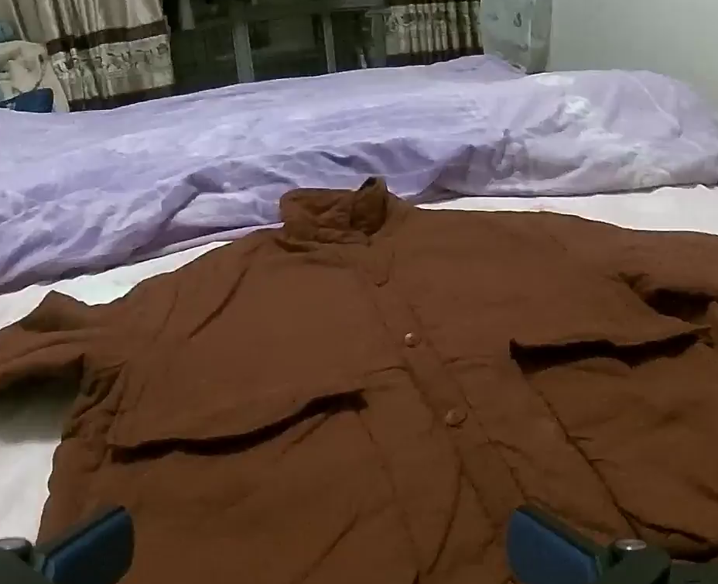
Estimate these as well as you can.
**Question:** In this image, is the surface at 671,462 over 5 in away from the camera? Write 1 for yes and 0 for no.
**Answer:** 1

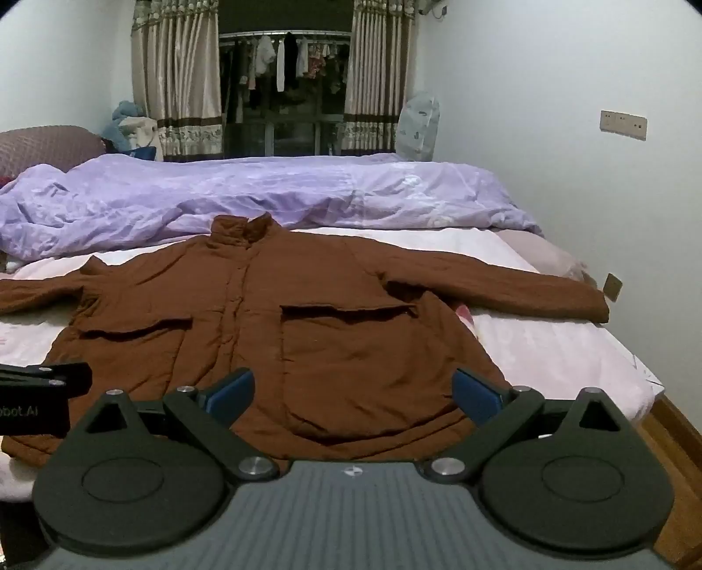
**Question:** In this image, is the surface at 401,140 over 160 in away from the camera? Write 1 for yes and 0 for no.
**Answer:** 0

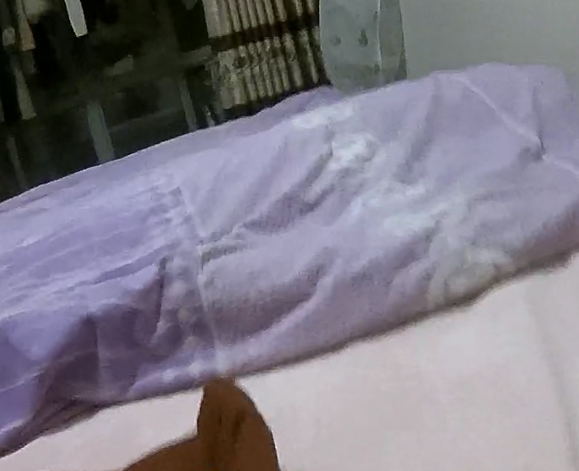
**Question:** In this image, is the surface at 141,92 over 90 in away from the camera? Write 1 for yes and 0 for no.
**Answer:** 1

